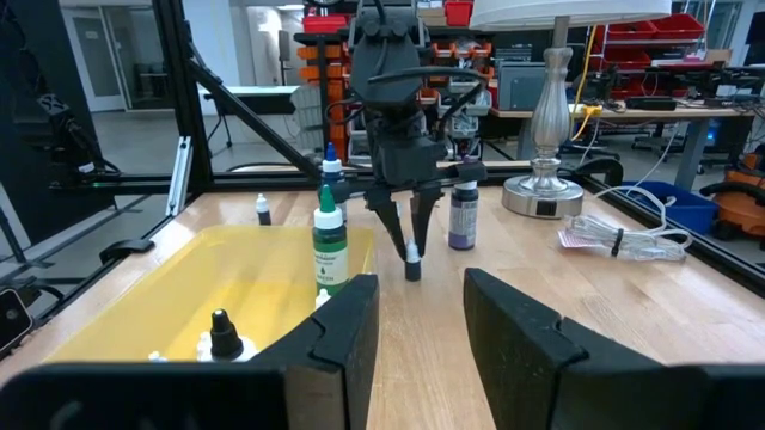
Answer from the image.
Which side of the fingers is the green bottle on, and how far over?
6.2 cm to the left
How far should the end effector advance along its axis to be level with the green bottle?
24.0 cm
